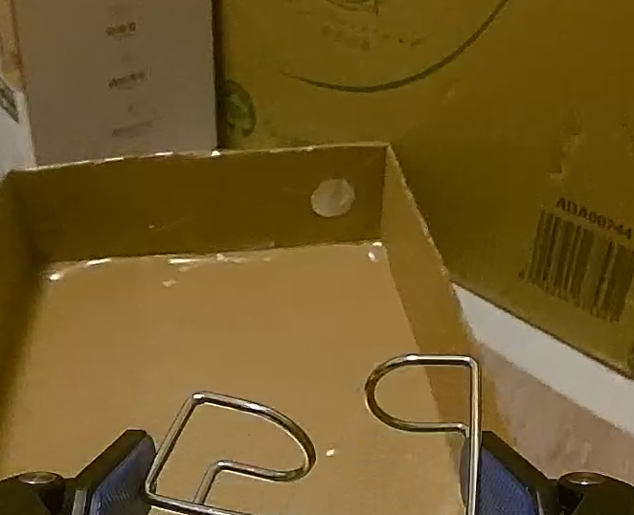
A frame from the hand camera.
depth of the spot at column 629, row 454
It's 29.3 cm away.
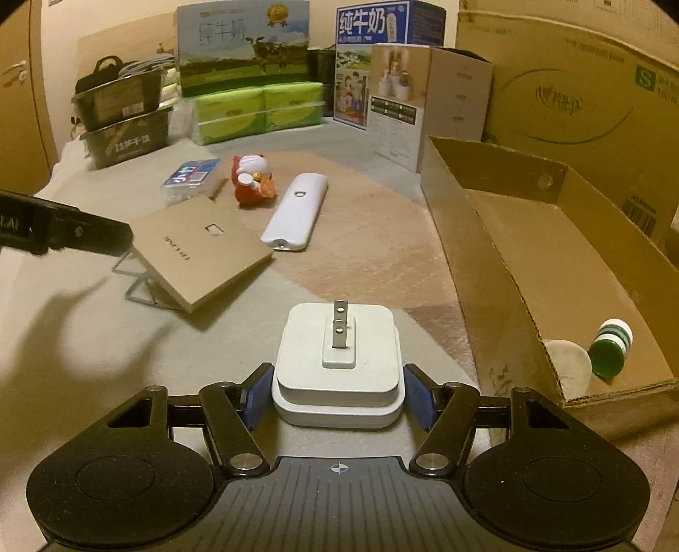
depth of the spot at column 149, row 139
It's 48.5 cm away.
